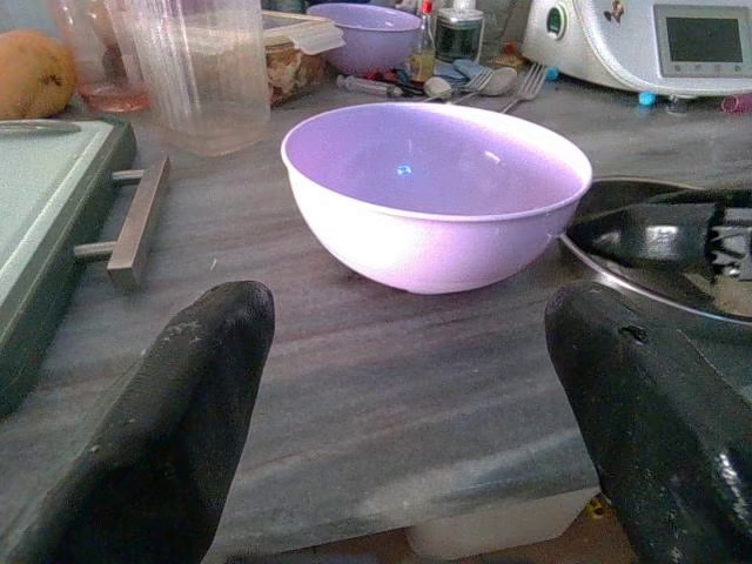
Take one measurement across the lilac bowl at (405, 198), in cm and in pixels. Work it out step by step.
True span ~ 11.4 cm
Endpoints: (294, 198), (582, 198)
Span in the image = 582 - 294 = 288 px
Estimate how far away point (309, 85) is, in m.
0.50
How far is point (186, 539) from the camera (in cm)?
6.5
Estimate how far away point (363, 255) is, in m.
0.19
